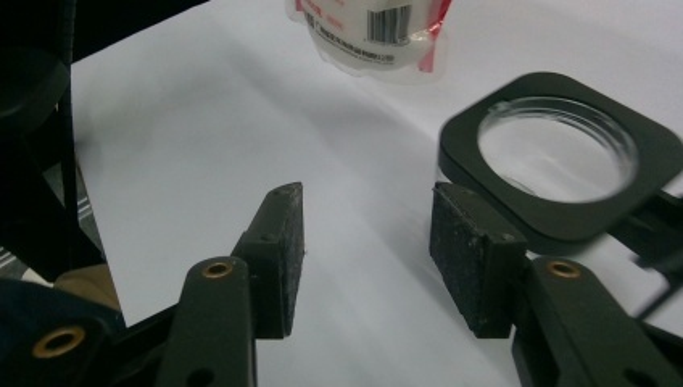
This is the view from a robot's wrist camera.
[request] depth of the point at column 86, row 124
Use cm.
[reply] 34.1 cm.
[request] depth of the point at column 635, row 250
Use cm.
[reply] 12.1 cm.
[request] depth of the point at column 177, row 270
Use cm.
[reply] 23.3 cm.
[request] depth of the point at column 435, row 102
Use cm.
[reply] 27.7 cm.
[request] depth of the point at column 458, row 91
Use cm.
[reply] 28.0 cm.
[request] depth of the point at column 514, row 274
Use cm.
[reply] 7.3 cm.
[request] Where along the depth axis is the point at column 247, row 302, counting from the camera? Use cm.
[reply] 6.0 cm.
